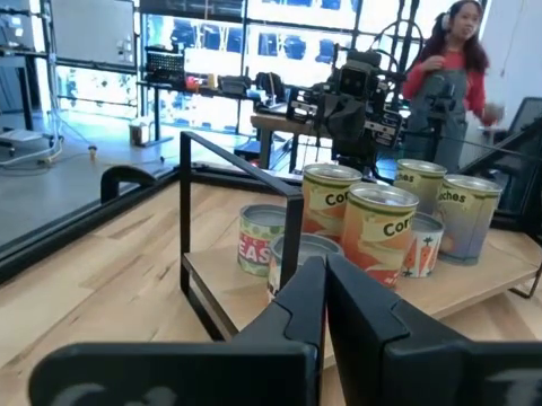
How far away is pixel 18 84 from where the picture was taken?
12.756ft

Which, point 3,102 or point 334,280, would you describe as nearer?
point 334,280

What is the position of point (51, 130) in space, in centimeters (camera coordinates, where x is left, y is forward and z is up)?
(223.2, 382.3, 74.1)

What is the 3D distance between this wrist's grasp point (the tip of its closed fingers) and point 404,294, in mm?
293

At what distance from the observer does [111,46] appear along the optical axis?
3.90 meters

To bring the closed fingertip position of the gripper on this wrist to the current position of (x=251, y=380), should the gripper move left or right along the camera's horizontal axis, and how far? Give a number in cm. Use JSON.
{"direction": "left", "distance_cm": 1.8}

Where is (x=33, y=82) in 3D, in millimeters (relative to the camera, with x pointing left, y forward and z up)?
(2448, 3881, 1240)

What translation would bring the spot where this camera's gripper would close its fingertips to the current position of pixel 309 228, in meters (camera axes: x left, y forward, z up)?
(-0.029, 0.305, -0.009)

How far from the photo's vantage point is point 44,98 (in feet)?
12.97

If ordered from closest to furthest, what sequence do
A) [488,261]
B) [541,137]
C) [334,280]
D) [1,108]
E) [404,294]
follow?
[334,280]
[404,294]
[488,261]
[541,137]
[1,108]

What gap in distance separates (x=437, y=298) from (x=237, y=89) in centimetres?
353.8

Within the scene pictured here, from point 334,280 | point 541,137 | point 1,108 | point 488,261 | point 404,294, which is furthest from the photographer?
point 1,108

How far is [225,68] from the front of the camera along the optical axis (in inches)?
150.42

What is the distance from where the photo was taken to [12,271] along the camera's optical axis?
413mm

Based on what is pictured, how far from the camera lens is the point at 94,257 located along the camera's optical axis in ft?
1.53

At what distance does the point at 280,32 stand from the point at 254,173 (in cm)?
387.5

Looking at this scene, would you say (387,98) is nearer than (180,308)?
No

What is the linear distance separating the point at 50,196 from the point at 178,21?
7.131 ft

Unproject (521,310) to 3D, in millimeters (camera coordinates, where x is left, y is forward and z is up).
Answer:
(-309, 431, -133)

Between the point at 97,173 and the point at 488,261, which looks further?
the point at 97,173

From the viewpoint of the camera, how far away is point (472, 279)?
0.41 meters

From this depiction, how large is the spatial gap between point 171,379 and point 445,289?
15.94 inches

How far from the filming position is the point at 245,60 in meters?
3.77

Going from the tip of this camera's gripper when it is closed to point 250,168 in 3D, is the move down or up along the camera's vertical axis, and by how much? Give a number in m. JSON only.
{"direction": "up", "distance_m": 0.043}

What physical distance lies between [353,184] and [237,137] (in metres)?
3.83

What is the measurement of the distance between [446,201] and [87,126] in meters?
4.64

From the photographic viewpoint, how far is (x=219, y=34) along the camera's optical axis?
374.6cm
